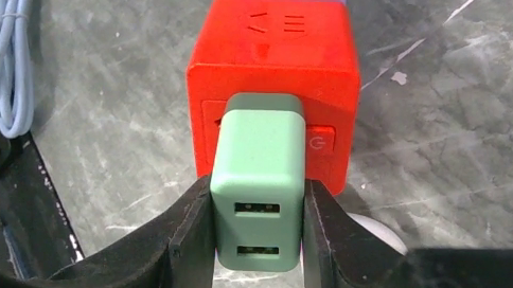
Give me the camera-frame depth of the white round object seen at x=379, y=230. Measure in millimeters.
237 mm
